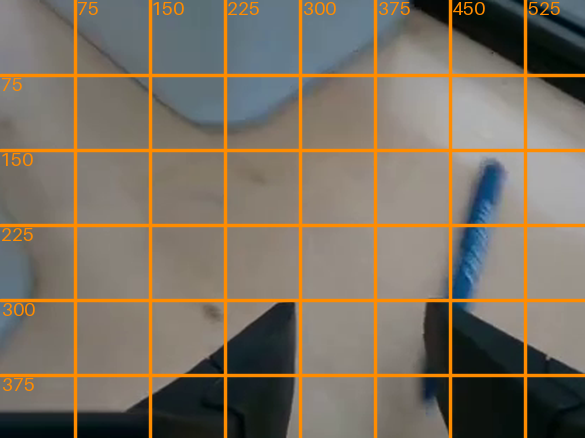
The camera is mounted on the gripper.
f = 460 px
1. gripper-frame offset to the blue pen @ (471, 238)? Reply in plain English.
The three-part move needed to put the fingertips on the blue pen @ (471, 238) is 4.2 cm right, 0.2 cm up and 4.9 cm forward.
